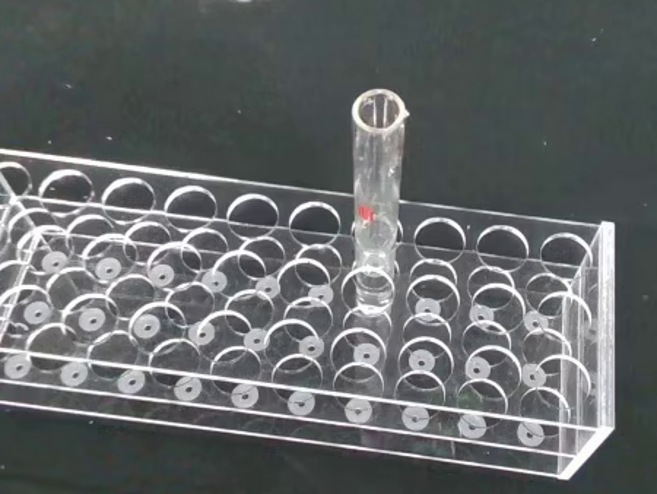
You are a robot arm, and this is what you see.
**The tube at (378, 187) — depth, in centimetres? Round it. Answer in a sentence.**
The camera is separated from the tube at (378, 187) by 29 centimetres.

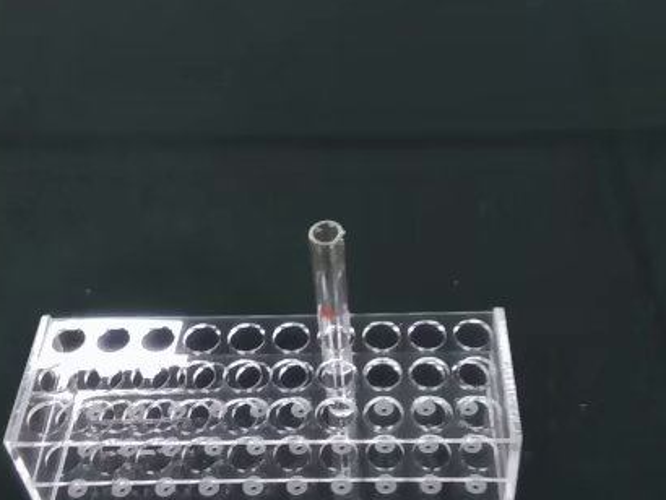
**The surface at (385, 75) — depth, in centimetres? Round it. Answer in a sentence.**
The camera is separated from the surface at (385, 75) by 80 centimetres.

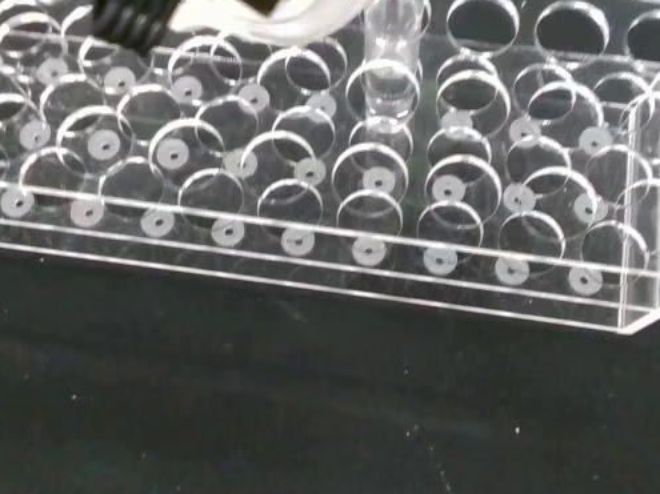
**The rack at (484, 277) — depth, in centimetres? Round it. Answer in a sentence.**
The camera is separated from the rack at (484, 277) by 27 centimetres.

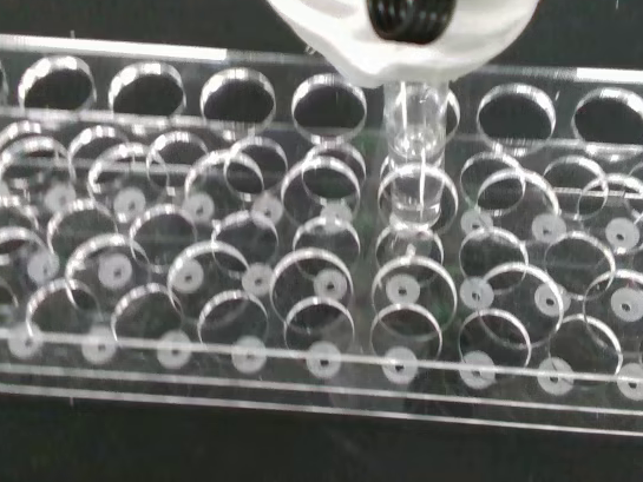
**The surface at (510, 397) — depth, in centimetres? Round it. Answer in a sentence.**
The camera is separated from the surface at (510, 397) by 23 centimetres.

